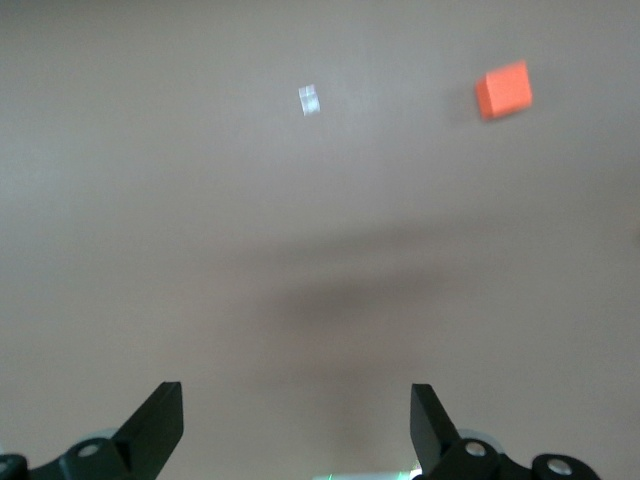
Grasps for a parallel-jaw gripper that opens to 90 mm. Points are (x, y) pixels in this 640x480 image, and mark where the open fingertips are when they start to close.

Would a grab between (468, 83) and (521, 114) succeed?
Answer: Yes

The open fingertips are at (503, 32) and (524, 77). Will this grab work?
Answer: No

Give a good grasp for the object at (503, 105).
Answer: [[485, 71], [502, 117]]

